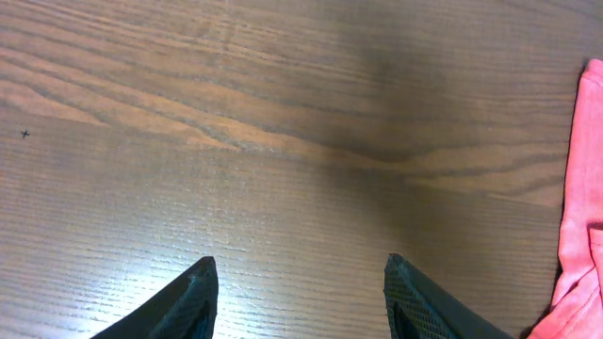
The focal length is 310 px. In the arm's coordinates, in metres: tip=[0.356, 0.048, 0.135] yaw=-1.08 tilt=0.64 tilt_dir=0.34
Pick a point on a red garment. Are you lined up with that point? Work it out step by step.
Red garment: at (575, 319)
Where the gripper would land, going straight down: (279, 250)
Offset right in the image ≈ 0.240 m
Offset up in the image ≈ -0.054 m
Image right, in the arm's axes = (cos(yaw), sin(yaw)) = (cos(-1.08), sin(-1.08)) = (0.471, -0.882)
Image up, in the arm's axes = (-sin(yaw), cos(yaw)) = (0.882, 0.471)
Move = offset right × image right + offset up × image up = 0.240 × (0.471, -0.882) + (-0.054) × (0.882, 0.471) = (0.065, -0.237) m
Target = tip + move = (0.356, 0.048) + (0.065, -0.237) = (0.421, -0.189) m
Distance to move = √(0.065² + (-0.237)²) = 0.246 m
Lined up (within 0.02 m)? 0.246 ≥ 0.02, so no
